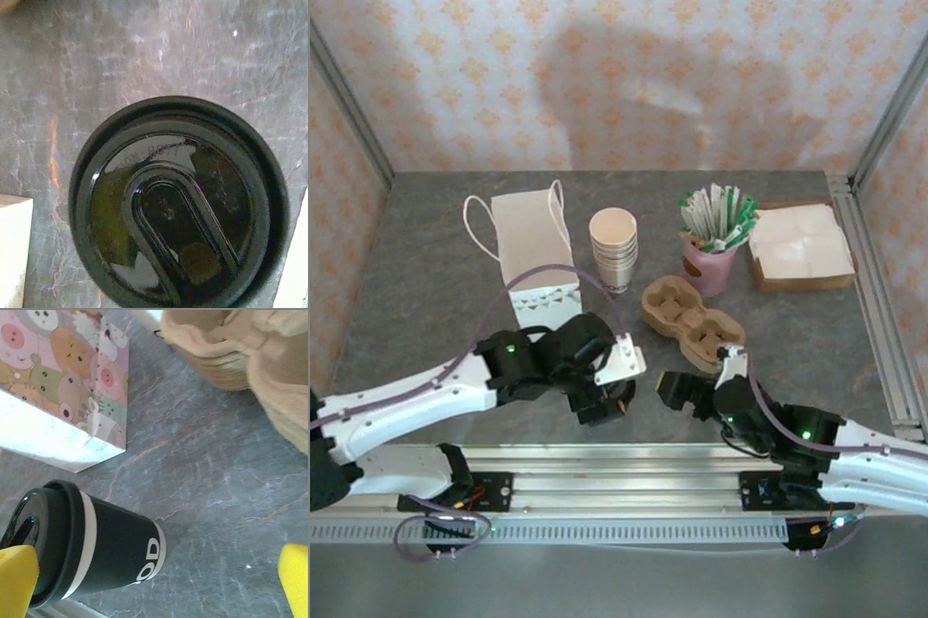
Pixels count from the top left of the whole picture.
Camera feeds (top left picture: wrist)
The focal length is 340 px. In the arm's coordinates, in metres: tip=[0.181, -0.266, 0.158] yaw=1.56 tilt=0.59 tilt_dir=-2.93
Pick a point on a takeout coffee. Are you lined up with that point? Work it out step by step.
Takeout coffee: pixel (178, 204)
Going straight down, the gripper lands at: (177, 209)
Error right in the picture ≈ 0.001 m
Error up in the picture ≈ 0.002 m
Picture right, in the arm's axes = (cos(yaw), sin(yaw)) = (cos(1.56), sin(1.56)) = (0.011, 1.000)
Picture up, in the arm's axes = (-sin(yaw), cos(yaw)) = (-1.000, 0.011)
Move = error right × picture right + error up × picture up = 0.001 × (0.011, 1.000) + 0.002 × (-1.000, 0.011) = (-0.002, 0.001) m
Target = tip + move = (0.181, -0.266) + (-0.002, 0.001) = (0.179, -0.265) m
Length of the move = √((-0.002)² + 0.001²) = 0.002 m
Lined up (within 0.02 m)? 0.002 < 0.02, so yes
